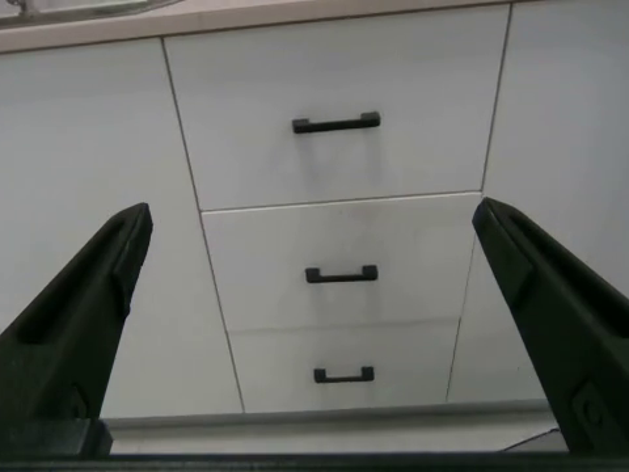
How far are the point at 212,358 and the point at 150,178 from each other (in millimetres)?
320

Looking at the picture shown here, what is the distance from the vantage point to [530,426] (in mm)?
853

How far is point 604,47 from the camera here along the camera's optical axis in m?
0.499

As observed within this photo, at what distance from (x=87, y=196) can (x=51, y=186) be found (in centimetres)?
4.7

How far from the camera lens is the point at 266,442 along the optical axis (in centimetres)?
82.7

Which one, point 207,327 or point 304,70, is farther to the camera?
point 207,327

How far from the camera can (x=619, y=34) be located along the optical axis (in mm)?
494

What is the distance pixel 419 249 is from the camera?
2.015ft

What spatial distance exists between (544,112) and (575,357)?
0.520 metres

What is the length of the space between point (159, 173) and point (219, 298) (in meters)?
0.208

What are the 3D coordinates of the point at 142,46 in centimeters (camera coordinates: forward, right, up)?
(47.0, -19.4, 21.2)

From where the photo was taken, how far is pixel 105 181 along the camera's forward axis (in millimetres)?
545

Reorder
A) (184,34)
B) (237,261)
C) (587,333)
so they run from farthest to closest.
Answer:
(237,261) → (184,34) → (587,333)

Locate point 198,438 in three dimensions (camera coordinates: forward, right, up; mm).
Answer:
(837, -234, -407)

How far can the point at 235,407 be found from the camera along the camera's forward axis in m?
0.757

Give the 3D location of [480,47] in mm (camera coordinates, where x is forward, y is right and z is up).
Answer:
(491, 183, 209)

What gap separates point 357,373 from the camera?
0.730 m

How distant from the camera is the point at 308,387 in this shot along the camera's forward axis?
742 millimetres

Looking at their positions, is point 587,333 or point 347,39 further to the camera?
point 347,39

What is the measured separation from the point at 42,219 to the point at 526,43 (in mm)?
644

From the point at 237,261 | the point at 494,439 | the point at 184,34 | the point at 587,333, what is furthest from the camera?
the point at 494,439

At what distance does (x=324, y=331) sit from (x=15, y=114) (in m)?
0.517

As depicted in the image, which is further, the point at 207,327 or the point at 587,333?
the point at 207,327
